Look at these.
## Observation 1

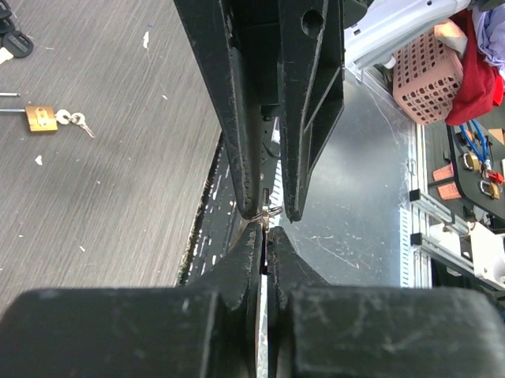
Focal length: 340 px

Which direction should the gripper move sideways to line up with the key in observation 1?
left

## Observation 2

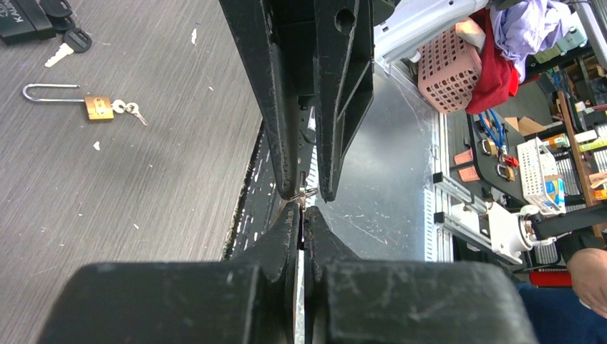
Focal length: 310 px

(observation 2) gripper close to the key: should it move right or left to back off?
right

